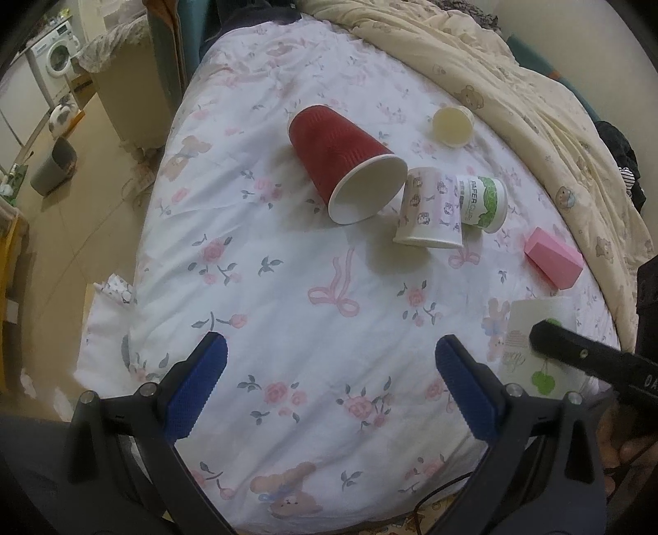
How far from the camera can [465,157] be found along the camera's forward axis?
1.191 feet

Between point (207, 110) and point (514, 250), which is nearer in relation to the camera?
point (207, 110)

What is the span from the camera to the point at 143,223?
2.307 feet

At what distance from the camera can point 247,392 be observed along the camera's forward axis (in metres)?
0.170

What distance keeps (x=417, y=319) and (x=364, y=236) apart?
0.100 meters

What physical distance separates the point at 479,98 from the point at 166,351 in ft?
2.120

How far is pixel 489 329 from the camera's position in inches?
9.76

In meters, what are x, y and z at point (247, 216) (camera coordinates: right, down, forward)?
(-0.080, -0.046, 0.235)

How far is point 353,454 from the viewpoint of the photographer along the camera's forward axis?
16.8 centimetres

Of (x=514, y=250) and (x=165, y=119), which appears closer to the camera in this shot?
(x=514, y=250)

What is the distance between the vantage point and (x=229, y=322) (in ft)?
0.618

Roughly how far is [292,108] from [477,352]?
38.7 cm

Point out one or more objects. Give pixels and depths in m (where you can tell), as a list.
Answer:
- small cream cup (452, 126): 0.333 m
- green-banded paper cup (483, 200): 0.245 m
- beige quilt (535, 95)
- patterned white cup (428, 208): 0.210 m
- red cup (341, 161): 0.199 m
- pink block (553, 257)

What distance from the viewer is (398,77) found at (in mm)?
413

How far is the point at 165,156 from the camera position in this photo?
0.236 meters

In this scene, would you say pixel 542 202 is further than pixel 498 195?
Yes

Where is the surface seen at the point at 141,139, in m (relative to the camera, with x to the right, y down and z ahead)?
(-0.663, -0.436, 0.622)

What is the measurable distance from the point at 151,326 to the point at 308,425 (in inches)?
5.81
